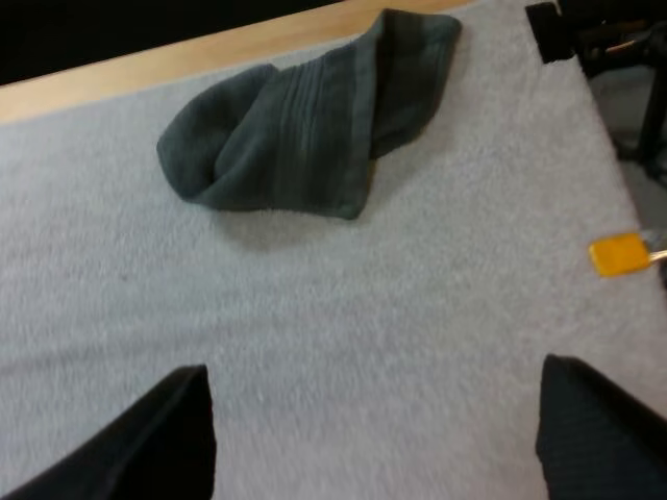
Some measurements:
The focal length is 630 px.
Q: Any idea how wide the crumpled towel is?
A: 13.6 centimeters
Q: camera to the crumpled towel distance pls
A: 50.1 centimeters
Q: Tell me the actual length of the crumpled towel.
A: 24.6 centimeters
